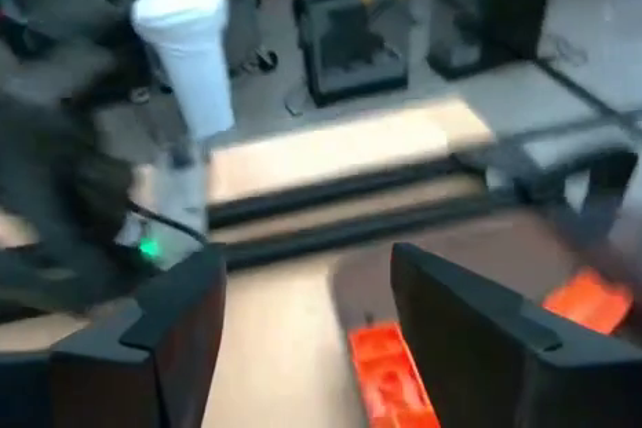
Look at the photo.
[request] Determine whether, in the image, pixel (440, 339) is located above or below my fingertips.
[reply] below
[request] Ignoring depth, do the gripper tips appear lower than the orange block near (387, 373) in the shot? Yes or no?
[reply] no
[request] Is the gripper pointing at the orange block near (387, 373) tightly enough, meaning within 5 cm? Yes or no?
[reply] no
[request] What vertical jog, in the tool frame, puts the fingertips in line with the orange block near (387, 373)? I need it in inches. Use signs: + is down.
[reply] 4.7
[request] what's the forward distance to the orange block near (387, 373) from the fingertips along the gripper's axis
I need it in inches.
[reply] 3.4
